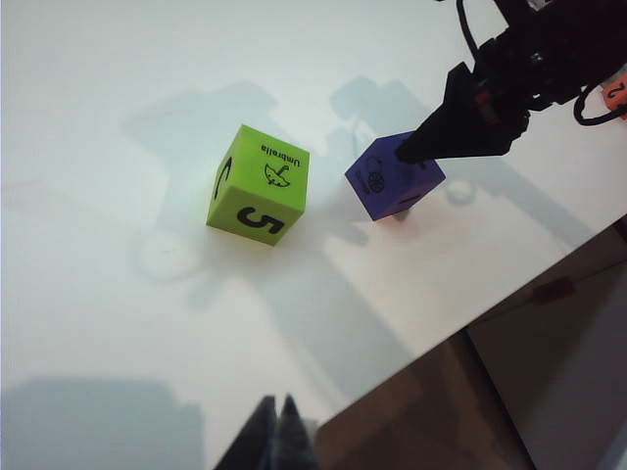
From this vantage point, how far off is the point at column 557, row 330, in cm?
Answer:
Looks like 120.9 cm.
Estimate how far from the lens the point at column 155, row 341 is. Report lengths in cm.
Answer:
About 24.8 cm.
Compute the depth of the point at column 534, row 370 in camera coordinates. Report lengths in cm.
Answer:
I'd say 125.3 cm.
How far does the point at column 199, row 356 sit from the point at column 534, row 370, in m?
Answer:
Close to 1.238 m.
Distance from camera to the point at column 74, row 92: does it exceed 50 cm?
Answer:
Nope
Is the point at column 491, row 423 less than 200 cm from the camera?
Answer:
Yep
